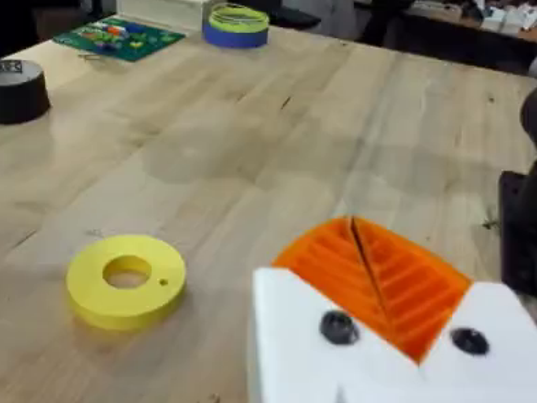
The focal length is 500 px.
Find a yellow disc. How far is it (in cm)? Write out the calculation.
Location: (116, 309)
Opposite edges: (67, 282), (183, 282)
Apparent size = 183 - 67 = 116 px
Real size ≈ 8.4 cm
Depth = focal length × real size / apparent size = 500 × 8.4 / 116 = 36.2 cm
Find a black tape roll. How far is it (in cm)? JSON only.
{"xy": [7, 81], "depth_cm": 57.4}
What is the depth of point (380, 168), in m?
0.563
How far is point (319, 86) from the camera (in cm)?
74.8
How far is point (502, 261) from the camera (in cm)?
43.8
